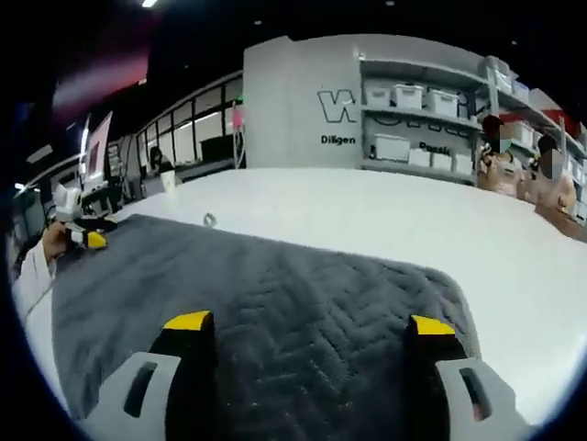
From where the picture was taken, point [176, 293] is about 16cm away.
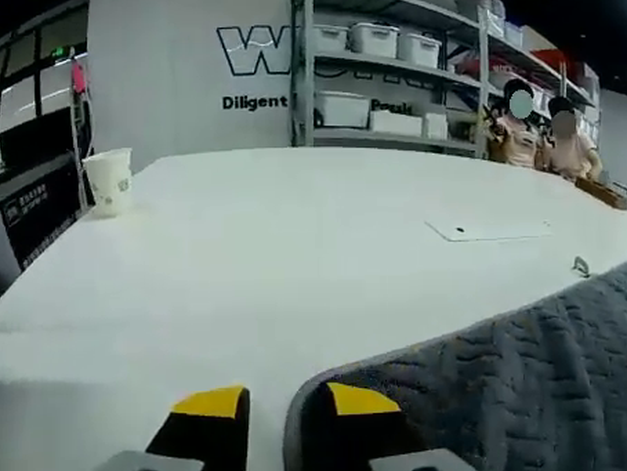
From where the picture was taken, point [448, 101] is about 256cm away.
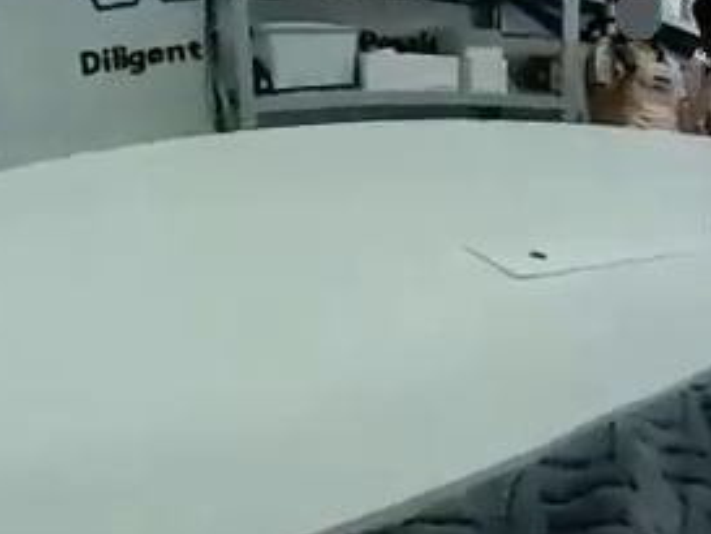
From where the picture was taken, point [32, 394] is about 19cm away.
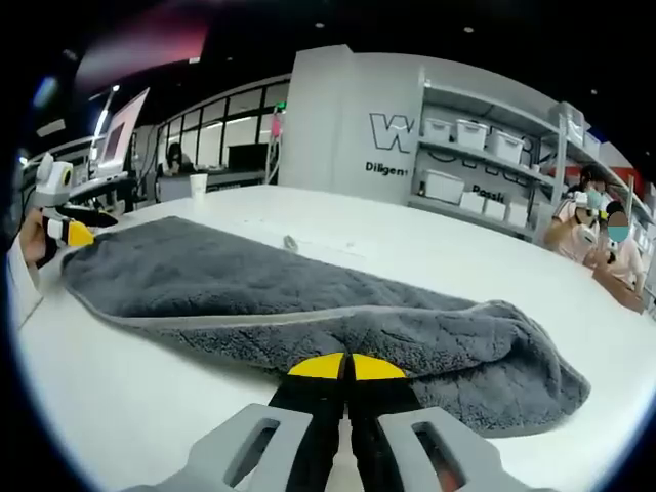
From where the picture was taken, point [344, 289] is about 22cm away.
